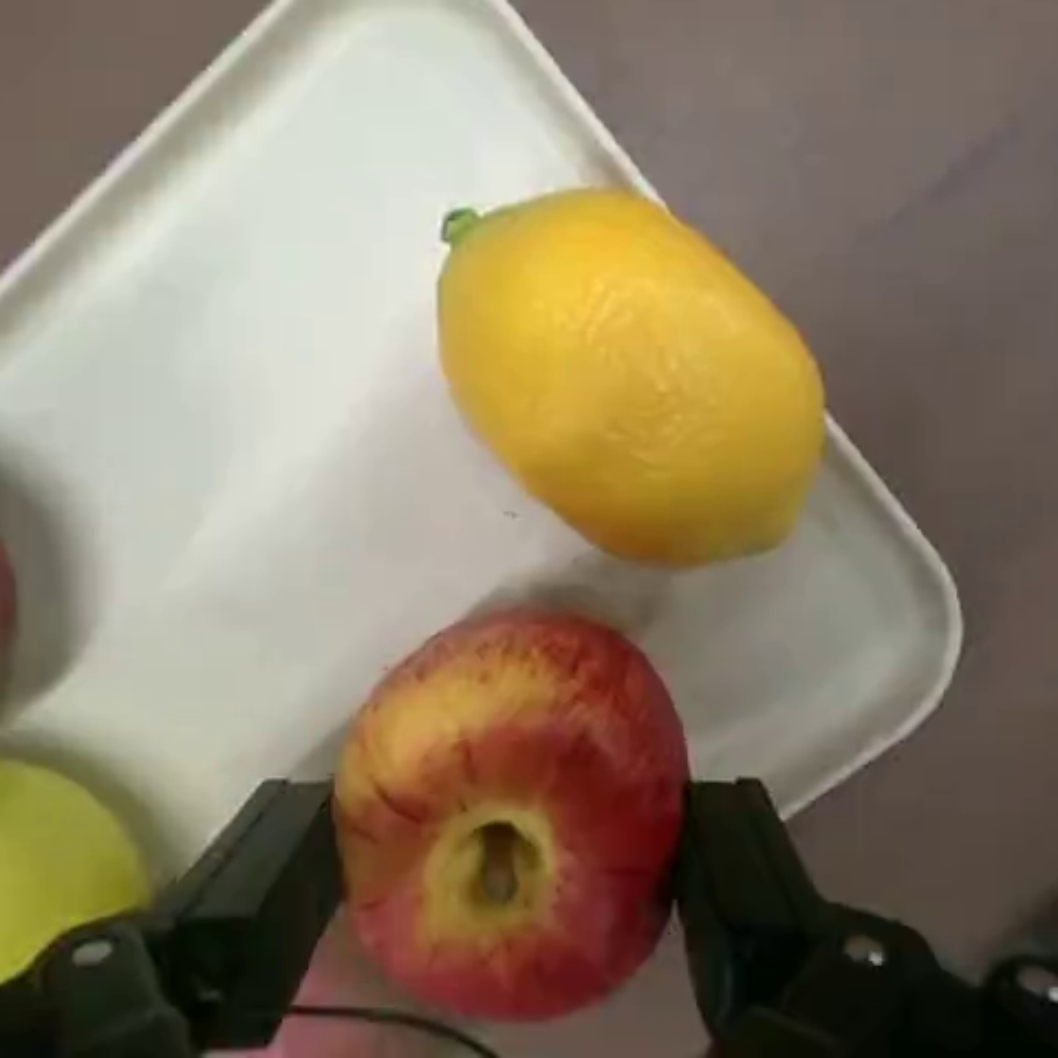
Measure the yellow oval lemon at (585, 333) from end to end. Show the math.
Real span ≈ 9.4 cm
Edges: (462, 210), (786, 534)
Span in the image = √((786 - 462)² + (534 - 210)²) = 458 px
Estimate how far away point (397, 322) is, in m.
0.204
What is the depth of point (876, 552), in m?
0.206
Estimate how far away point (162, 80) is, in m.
0.198
